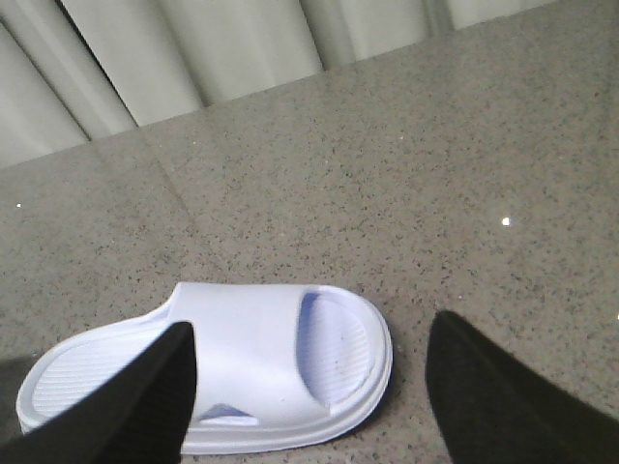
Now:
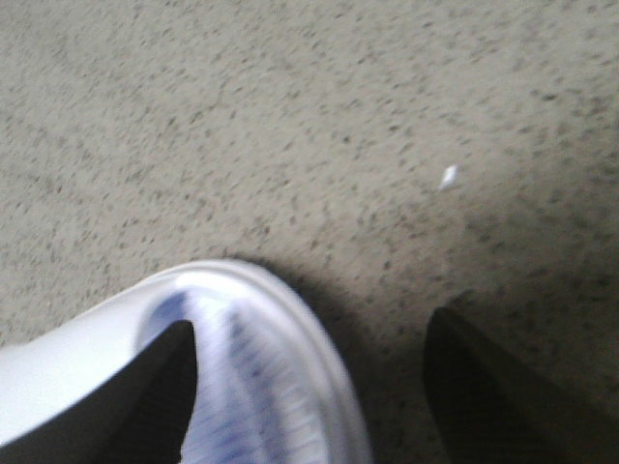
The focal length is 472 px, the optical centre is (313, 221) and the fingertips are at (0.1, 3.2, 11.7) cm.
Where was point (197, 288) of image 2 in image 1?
[328, 293]
